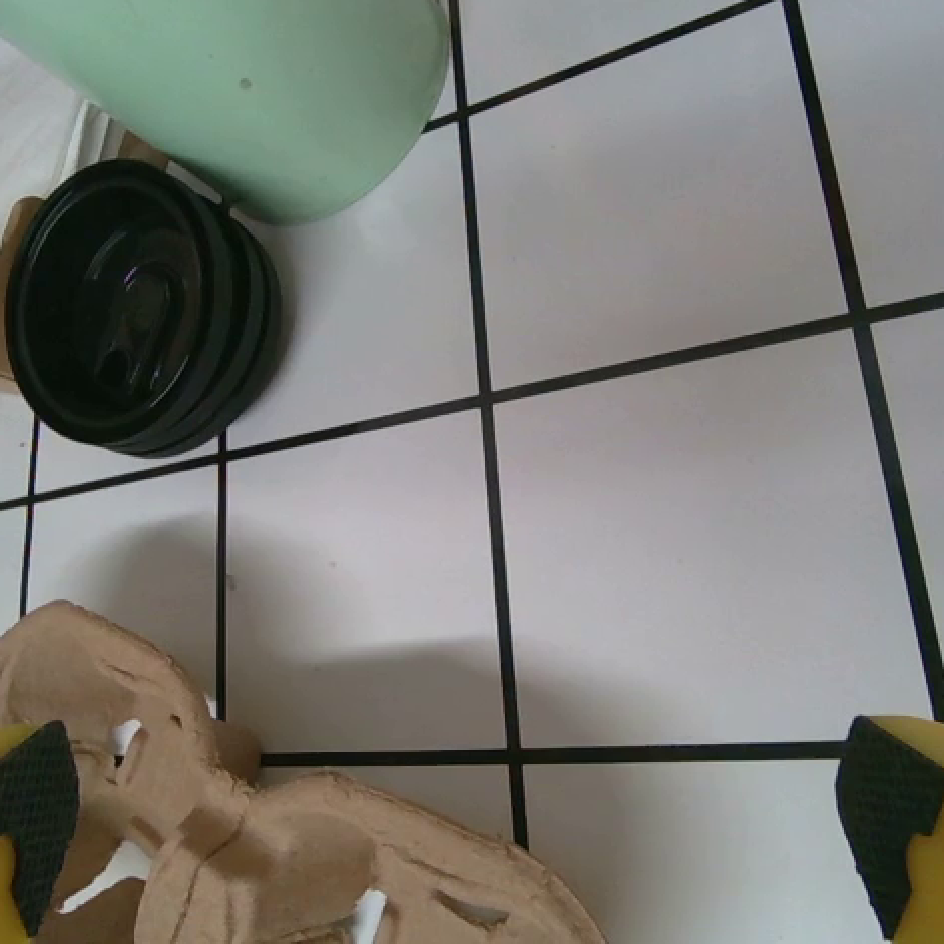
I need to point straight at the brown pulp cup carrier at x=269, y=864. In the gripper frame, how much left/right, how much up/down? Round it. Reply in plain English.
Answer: It's 4cm left and 10cm down in the gripper's frame.
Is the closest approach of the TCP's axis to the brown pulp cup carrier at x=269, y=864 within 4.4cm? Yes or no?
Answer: No.
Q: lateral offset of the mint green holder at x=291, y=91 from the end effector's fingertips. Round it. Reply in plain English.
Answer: 5cm left or so.
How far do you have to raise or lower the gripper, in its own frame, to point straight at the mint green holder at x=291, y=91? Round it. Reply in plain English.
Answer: Just 7cm up.
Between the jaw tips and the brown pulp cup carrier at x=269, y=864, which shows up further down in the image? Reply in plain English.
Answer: The brown pulp cup carrier at x=269, y=864 is further down in the image.
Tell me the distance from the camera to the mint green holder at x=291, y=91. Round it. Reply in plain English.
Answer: Somewhere near 24cm.
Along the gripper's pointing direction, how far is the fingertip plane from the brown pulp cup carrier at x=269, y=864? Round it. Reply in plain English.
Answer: Approximately 6cm.
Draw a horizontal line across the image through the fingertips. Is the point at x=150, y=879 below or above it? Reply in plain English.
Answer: The point at x=150, y=879 appears below the fingertips in the image.
